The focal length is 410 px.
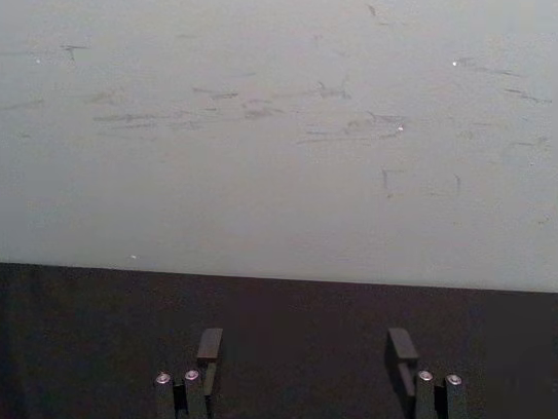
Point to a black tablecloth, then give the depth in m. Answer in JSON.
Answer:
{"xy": [82, 327], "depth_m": 0.348}

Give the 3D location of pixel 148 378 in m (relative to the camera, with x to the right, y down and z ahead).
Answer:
(-0.097, 0.126, 0.301)

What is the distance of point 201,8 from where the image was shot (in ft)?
1.042

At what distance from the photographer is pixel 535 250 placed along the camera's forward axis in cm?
36.4

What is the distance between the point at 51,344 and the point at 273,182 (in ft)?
0.754

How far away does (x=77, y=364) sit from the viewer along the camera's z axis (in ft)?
1.026

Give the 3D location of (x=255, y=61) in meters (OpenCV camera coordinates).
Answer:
(-0.019, -0.120, 0.329)

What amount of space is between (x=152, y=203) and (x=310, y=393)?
231 millimetres

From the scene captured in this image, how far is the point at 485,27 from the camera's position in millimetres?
294

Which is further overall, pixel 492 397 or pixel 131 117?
pixel 131 117

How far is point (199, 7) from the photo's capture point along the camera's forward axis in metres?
0.318

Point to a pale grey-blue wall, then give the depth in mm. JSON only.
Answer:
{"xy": [290, 111], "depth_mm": 342}

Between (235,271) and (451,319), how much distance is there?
21.0 cm

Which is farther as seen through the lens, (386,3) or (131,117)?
(131,117)

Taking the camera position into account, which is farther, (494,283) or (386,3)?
(494,283)

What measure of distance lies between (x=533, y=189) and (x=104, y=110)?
1.257ft

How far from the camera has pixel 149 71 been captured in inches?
13.57

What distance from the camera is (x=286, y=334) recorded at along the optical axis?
0.336 meters

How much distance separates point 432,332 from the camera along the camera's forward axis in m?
0.333
